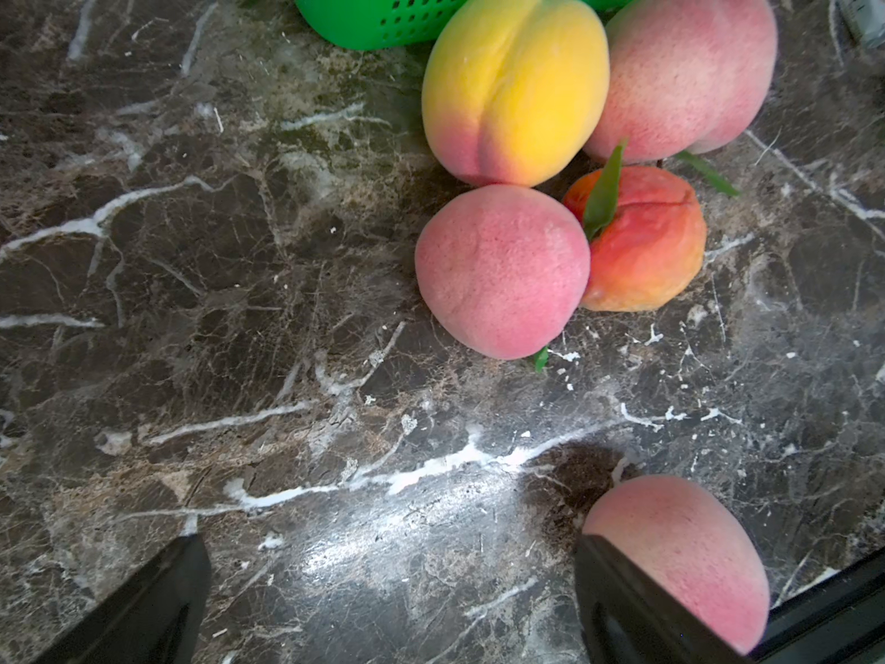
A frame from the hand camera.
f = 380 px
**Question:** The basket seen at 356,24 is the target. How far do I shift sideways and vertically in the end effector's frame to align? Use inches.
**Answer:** 0.6 in left, 5.2 in up

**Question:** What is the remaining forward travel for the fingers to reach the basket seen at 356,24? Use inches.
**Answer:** 6.6 in

